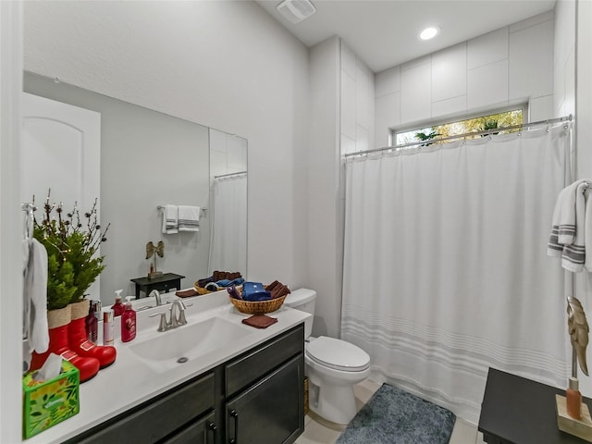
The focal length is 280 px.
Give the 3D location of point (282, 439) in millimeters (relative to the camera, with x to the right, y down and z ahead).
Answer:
(-72, 1169, 1499)

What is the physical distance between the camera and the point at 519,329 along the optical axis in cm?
180

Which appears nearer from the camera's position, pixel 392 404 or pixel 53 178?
pixel 53 178

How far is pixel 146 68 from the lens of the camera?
147cm

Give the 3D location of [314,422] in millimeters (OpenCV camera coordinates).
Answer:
(122, 1359, 1896)

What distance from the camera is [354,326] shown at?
245cm

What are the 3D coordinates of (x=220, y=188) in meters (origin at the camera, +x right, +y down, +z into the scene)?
(-0.49, -0.22, 1.82)

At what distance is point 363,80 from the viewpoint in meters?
2.83

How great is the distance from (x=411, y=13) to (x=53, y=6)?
2.26 metres

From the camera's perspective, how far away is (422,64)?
8.96 feet

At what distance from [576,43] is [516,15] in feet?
3.55

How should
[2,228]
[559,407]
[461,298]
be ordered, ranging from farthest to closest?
[461,298] → [559,407] → [2,228]

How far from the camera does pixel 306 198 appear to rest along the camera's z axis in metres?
2.59

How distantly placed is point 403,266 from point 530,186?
96cm

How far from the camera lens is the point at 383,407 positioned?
2.02 m

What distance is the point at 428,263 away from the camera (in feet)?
6.92

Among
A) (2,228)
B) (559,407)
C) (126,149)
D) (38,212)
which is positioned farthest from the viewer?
(126,149)

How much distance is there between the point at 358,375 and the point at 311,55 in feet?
8.76

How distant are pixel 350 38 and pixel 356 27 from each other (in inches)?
5.5

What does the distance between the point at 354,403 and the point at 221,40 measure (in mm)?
2620

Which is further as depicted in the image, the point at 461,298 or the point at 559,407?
the point at 461,298

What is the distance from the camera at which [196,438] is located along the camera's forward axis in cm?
106

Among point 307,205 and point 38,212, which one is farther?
point 307,205
